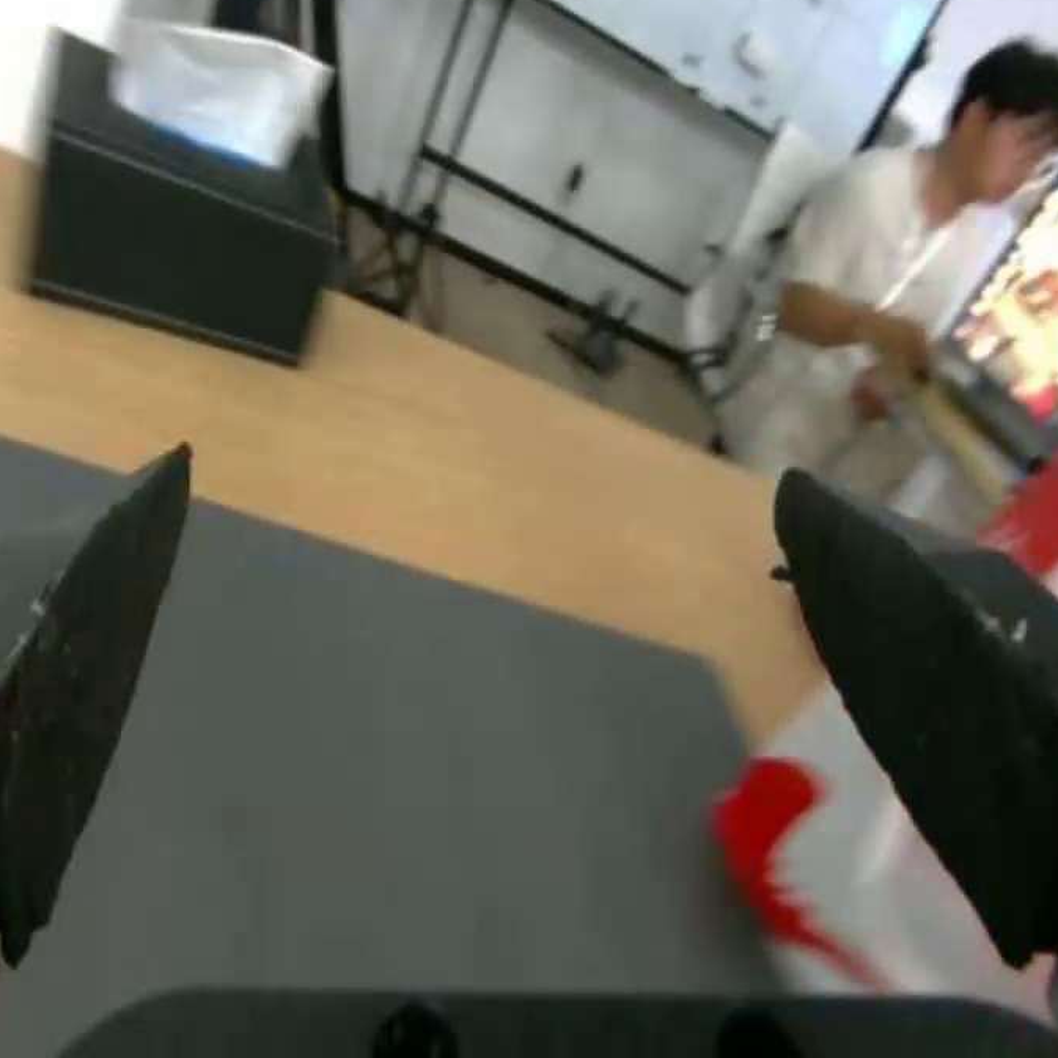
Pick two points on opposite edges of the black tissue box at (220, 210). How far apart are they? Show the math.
Actual size: about 18.4 cm
Edge pixels: (45, 162), (333, 241)
Size in pixels = sqrt((333 - 45)^2 + (241 - 162)^2) = 299 px
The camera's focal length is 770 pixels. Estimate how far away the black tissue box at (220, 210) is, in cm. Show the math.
Depth = focal length * actual size / size in pixels = 770 * 18.4 / 299 = 47.4 cm
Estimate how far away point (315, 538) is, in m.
0.481
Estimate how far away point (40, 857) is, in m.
0.088
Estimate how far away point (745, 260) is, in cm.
217.7
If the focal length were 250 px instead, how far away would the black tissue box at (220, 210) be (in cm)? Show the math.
Depth = focal length * actual size / size in pixels = 250 * 18.4 / 299 = 15.4 cm
